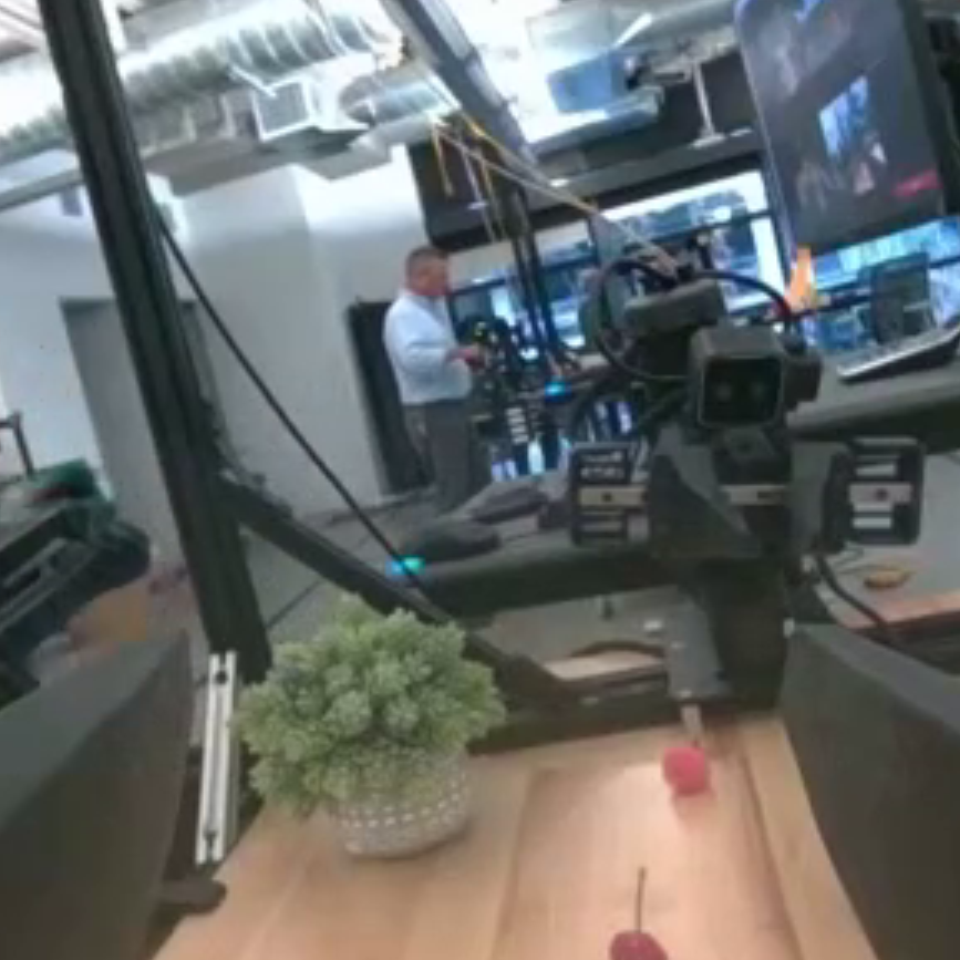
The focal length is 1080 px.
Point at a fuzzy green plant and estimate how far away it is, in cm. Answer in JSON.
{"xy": [370, 702], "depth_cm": 59.7}
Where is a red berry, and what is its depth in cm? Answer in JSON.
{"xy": [689, 772], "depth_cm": 63.6}
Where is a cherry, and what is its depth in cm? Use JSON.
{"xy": [636, 951], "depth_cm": 47.7}
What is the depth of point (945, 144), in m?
0.911
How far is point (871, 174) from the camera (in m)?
1.052
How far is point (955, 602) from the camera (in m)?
0.794
